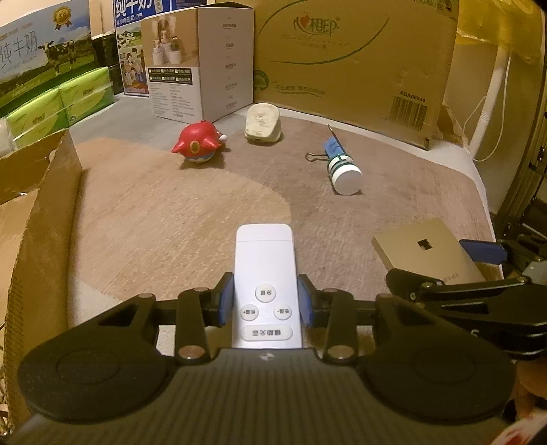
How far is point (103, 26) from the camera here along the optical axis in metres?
1.07

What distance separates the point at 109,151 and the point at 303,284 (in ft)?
1.07

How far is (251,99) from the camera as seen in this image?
0.42m

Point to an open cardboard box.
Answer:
[44,212]

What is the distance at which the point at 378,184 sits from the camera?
263 mm

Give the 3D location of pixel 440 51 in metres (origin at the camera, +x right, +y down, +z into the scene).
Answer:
(0.235, -0.224, 0.231)

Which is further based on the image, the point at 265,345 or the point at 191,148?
the point at 191,148

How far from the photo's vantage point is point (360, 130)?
0.37 metres

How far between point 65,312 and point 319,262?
0.649 feet

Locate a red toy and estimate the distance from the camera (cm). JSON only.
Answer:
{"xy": [198, 145], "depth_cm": 25.2}

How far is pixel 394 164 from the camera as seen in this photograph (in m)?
0.29

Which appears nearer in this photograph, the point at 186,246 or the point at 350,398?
the point at 350,398

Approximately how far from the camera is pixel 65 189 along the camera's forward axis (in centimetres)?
19.8

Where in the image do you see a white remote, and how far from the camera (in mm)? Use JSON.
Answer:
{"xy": [263, 253], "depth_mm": 157}

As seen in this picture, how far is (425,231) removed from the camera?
8.10 inches

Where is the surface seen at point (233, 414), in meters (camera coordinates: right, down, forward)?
(-0.007, 0.040, 0.040)

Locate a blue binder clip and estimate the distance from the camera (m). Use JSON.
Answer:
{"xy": [333, 147], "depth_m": 0.289}

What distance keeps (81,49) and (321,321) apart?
26.21 inches

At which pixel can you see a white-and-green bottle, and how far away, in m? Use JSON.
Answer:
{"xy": [345, 170], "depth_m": 0.230}

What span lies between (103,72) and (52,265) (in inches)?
19.26

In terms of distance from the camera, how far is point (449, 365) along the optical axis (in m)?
0.04

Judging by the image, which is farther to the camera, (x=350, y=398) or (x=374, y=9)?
(x=374, y=9)

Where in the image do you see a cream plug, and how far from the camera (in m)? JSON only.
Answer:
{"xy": [261, 123], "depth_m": 0.302}
